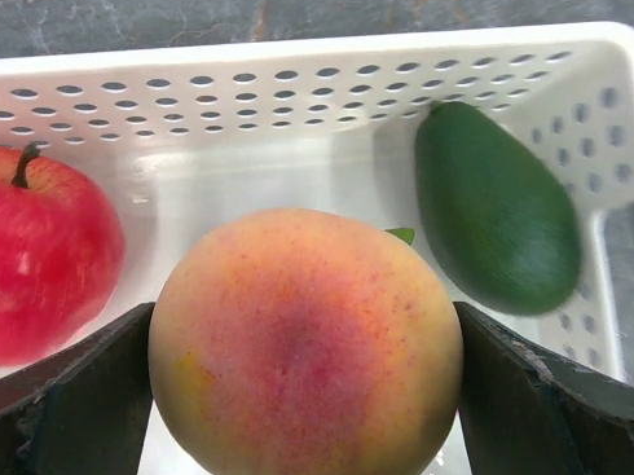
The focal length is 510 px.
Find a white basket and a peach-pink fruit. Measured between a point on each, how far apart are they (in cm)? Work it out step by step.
White basket: pixel (196, 136), depth ≈ 22.7 cm
Peach-pink fruit: pixel (306, 339), depth ≈ 10.3 cm
Gap across the image ≈ 8.6 cm
Depth gap = 22.7 - 10.3 = 12.4 cm
Straight-line distance = √(gap across the image² + depth gap²) = √(8.6² + 12.4²) = 15.1 cm
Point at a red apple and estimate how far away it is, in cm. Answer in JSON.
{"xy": [9, 243], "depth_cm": 16.1}
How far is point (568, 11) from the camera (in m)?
0.27
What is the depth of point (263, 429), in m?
0.10
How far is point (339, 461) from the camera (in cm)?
10.1
